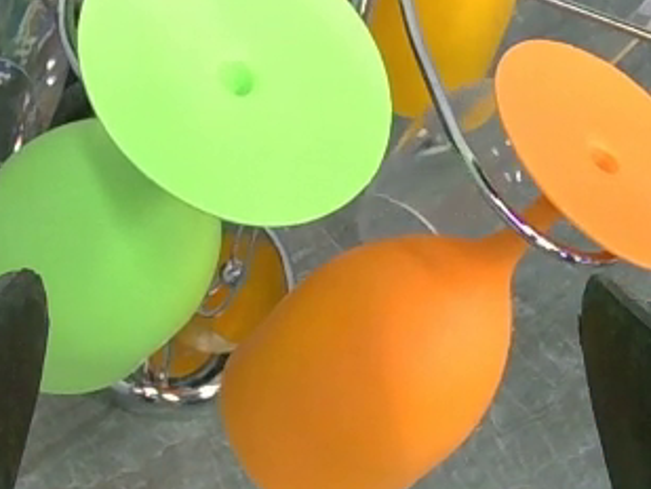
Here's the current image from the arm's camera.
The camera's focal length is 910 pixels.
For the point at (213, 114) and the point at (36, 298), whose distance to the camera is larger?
The point at (213, 114).

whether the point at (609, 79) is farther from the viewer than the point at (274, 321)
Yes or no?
No.

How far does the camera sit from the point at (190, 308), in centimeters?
~29.0cm.

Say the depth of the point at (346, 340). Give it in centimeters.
~28.4cm.

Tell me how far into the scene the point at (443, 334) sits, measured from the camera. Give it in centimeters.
~27.9cm.

